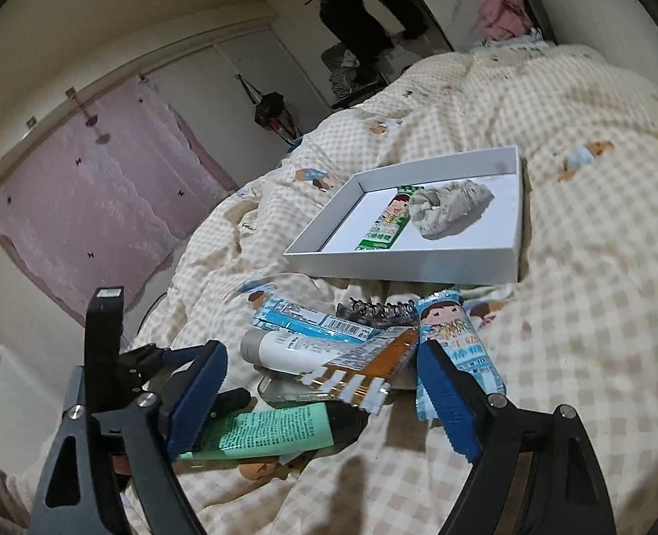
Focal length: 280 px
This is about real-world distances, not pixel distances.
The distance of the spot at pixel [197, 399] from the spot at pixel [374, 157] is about 436 millimetres.
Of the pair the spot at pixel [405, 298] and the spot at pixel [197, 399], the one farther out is the spot at pixel [405, 298].
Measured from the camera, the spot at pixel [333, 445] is 164 millimetres away.
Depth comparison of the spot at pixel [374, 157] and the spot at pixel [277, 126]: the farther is the spot at pixel [277, 126].
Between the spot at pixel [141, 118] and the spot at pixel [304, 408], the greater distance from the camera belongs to the spot at pixel [141, 118].
